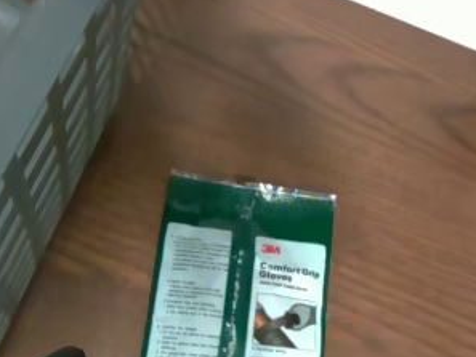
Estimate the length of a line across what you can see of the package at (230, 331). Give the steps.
Actual size ≈ 13.6 cm
Edge pixels: (148, 326), (322, 338)
Apparent size = sqrt((322 - 148)^2 + (338 - 326)^2) = 174 px
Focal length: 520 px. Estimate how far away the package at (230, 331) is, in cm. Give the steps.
Distance from the camera = focal length * actual size / apparent size = 520 * 13.6 / 174 = 40.6 cm
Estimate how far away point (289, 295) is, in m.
0.425
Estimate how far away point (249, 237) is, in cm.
43.3
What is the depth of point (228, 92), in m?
0.478
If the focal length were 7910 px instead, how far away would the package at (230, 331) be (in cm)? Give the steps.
Distance from the camera = focal length * actual size / apparent size = 7910 * 13.6 / 174 = 618.3 cm
